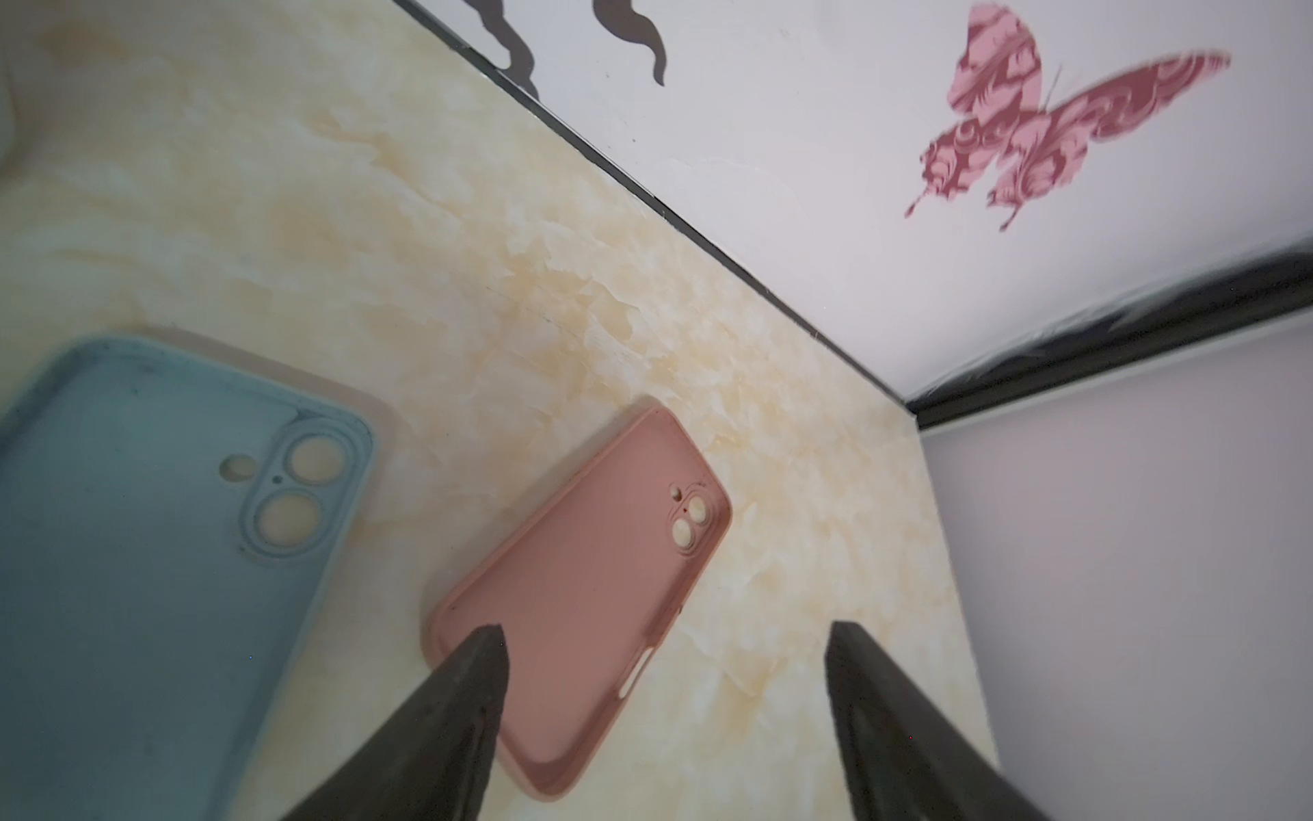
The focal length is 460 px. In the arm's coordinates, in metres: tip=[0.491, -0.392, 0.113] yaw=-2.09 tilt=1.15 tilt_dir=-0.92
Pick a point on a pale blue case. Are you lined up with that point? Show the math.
Pale blue case: pixel (143, 553)
Where the gripper would land if it went straight down: (474, 667)
Gap right in the image ~ -0.089 m
Gap up in the image ~ 0.023 m
Image right, in the arm's axes = (cos(yaw), sin(yaw)) = (cos(-2.09), sin(-2.09)) = (-0.496, -0.868)
Image up, in the arm's axes = (-sin(yaw), cos(yaw)) = (0.868, -0.496)
Move = gap right * image right + gap up * image up = -0.089 * (-0.496, -0.868) + 0.023 * (0.868, -0.496) = (0.064, 0.066) m
New position = tip + move = (0.491, -0.392) + (0.064, 0.066) = (0.555, -0.326) m
Distance to move = sqrt(0.064**2 + 0.066**2) = 0.092 m
Lined up (within 0.02 m)? 0.092 >= 0.02, so no
